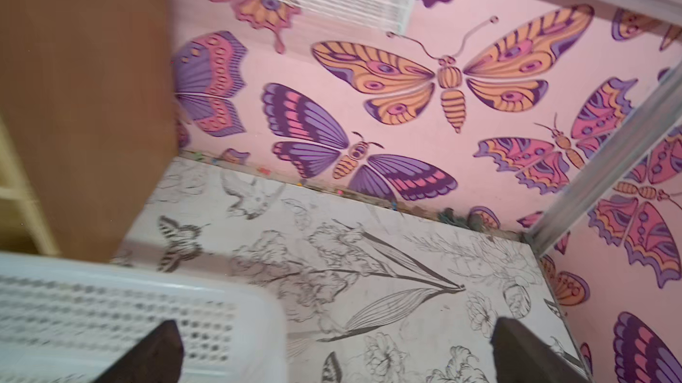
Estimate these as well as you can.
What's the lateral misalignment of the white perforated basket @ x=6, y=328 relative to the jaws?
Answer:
Left by 31.0 cm
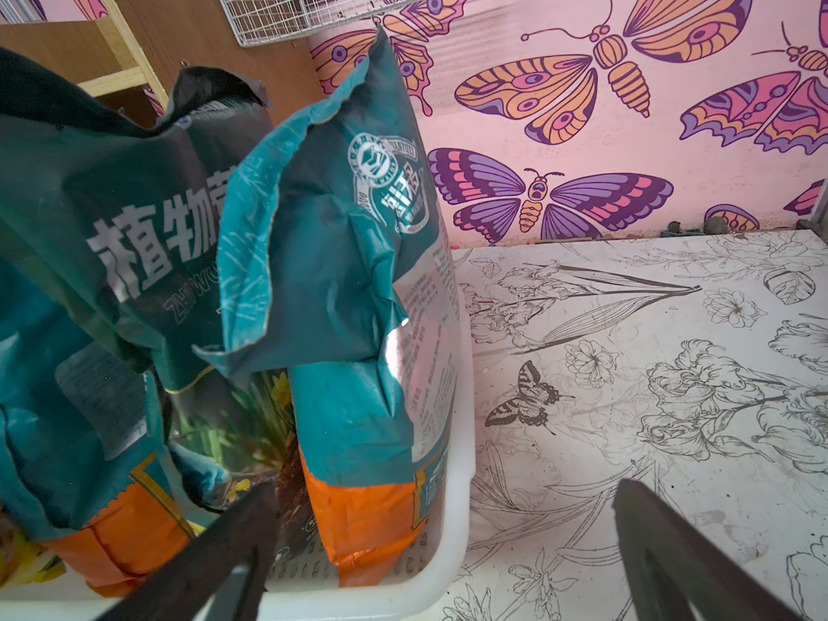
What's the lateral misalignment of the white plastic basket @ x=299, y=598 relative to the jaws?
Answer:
Left by 7.5 cm
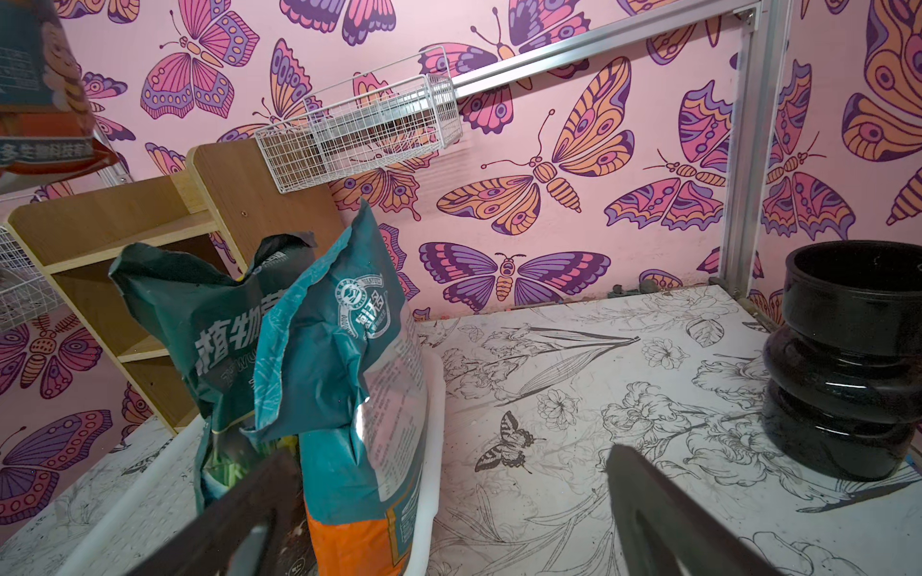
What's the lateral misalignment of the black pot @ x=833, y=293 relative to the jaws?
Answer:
Right by 28.6 cm
